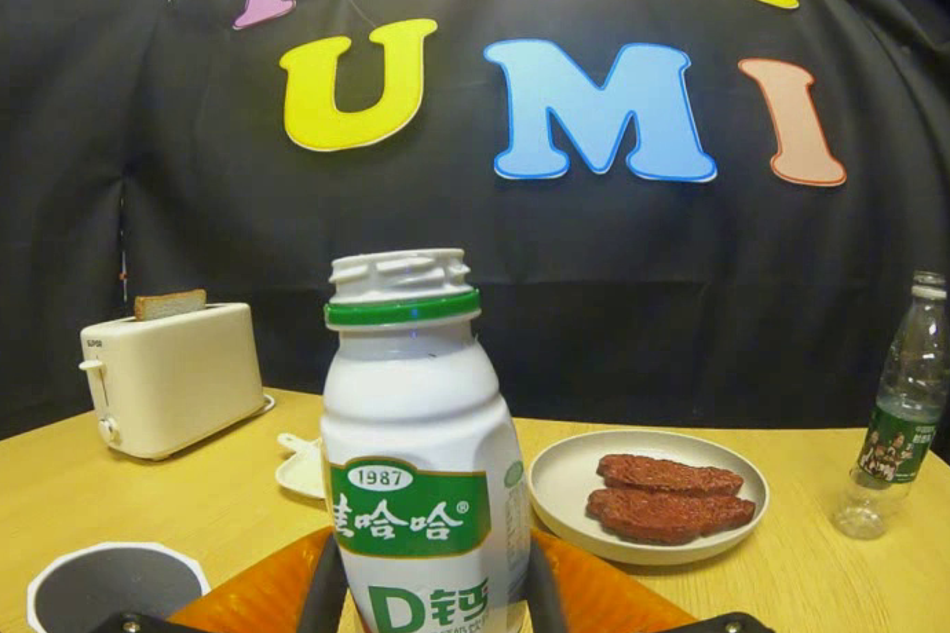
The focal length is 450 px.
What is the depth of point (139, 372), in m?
0.42
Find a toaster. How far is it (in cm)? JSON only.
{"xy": [174, 383], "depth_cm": 46.4}
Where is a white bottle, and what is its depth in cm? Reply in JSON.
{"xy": [424, 472], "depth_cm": 9.8}
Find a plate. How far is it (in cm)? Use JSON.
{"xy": [566, 468], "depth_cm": 37.2}
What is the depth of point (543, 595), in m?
0.10
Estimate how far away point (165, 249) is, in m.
0.92
